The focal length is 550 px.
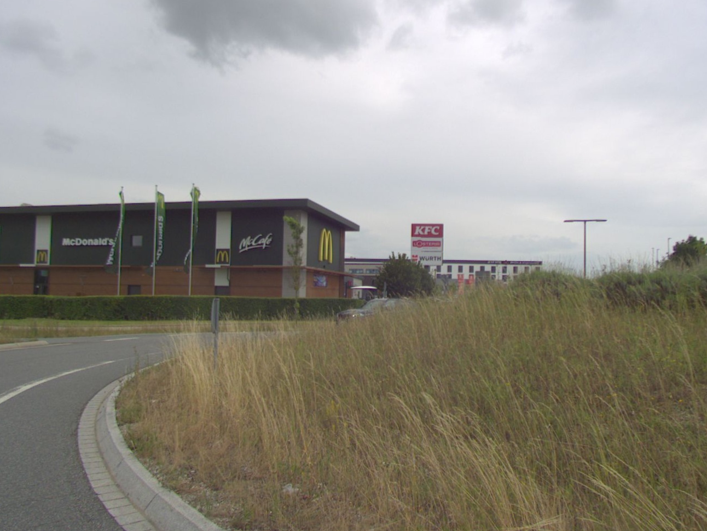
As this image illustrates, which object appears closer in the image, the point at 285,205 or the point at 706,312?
the point at 706,312

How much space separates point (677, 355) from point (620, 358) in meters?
0.65

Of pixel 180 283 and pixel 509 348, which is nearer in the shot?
pixel 509 348

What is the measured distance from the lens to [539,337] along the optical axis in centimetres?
687

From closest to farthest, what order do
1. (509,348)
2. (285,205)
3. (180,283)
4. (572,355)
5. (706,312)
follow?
(572,355) → (509,348) → (706,312) → (285,205) → (180,283)

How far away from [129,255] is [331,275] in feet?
60.0

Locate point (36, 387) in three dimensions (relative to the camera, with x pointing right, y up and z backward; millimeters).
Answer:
(-5287, -1977, -9125)

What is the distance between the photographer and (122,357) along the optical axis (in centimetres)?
1393

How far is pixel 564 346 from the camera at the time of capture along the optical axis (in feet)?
21.0

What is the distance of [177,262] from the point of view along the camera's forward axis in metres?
48.1

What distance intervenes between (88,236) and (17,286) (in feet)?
30.1

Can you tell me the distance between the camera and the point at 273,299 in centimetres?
4561

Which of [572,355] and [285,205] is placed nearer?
[572,355]

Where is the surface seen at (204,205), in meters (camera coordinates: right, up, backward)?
(-12.40, 4.82, -45.72)

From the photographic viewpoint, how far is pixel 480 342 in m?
7.41

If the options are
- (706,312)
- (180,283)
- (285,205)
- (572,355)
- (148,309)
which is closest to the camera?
(572,355)

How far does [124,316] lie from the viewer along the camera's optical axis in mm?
34227

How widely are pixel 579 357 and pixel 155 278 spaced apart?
137 ft

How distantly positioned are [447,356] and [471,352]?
0.36m

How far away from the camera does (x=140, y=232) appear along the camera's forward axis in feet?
162

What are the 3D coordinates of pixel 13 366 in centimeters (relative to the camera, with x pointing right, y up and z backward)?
(-748, -216, -1204)

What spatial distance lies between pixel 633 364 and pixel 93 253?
172 feet

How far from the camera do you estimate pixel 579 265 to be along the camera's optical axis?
11.1 metres
